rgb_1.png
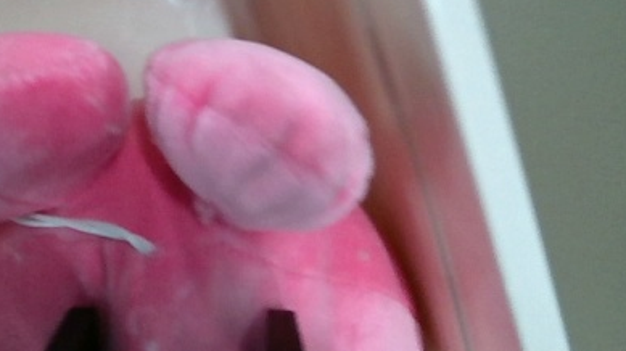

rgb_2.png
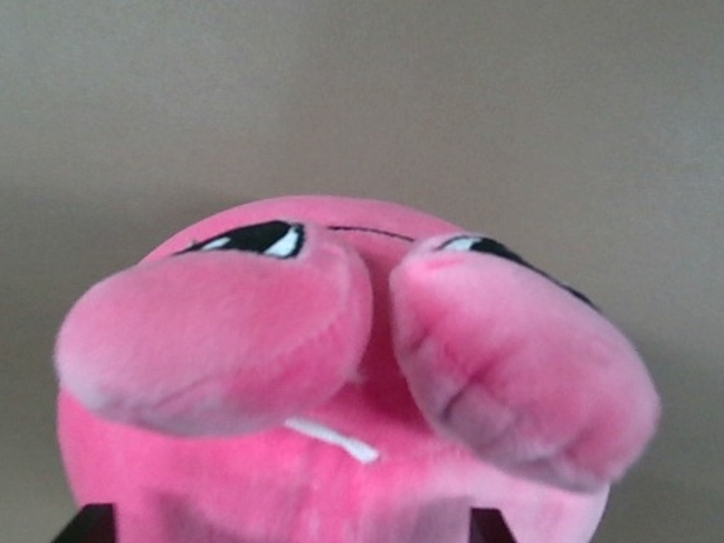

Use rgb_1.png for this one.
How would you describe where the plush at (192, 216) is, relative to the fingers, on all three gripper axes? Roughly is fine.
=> Right 0 cm, up 3 cm and forward 0 cm.
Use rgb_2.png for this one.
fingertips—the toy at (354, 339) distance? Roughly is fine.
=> 7 cm.
